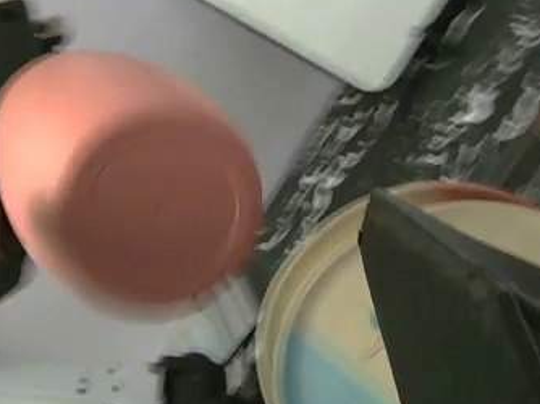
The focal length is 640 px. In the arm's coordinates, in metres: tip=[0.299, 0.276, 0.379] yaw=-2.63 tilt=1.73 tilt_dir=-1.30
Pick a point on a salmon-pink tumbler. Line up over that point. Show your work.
Salmon-pink tumbler: at (131, 189)
Spot straight below the gripper: (175, 202)
Offset right in the image ~ 0.000 m
Offset up in the image ~ -0.002 m
Image right, in the arm's axes = (cos(yaw), sin(yaw)) = (cos(-2.63), sin(-2.63)) = (-0.872, -0.490)
Image up, in the arm's axes = (-sin(yaw), cos(yaw)) = (0.490, -0.872)
Move = offset right * image right + offset up * image up = 0.000 * (-0.872, -0.490) + (-0.002) * (0.490, -0.872) = (-0.001, 0.002) m
New position = tip + move = (0.299, 0.276) + (-0.001, 0.002) = (0.298, 0.278) m
Length of the move = sqrt((-0.001)**2 + 0.002**2) = 0.002 m
Lined up before the move (within 0.02 m)? 0.002 < 0.02, so yes
